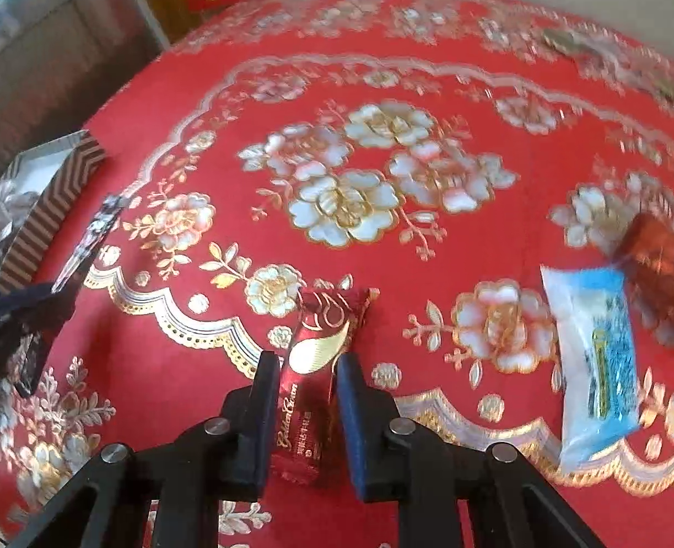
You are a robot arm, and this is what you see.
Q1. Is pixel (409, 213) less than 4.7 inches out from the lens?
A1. No.

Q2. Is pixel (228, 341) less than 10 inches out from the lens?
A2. Yes.

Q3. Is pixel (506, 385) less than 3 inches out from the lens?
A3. No.

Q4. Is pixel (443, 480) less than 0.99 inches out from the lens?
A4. No.

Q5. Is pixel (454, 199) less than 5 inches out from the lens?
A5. No.

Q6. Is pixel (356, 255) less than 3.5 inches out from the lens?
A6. No.

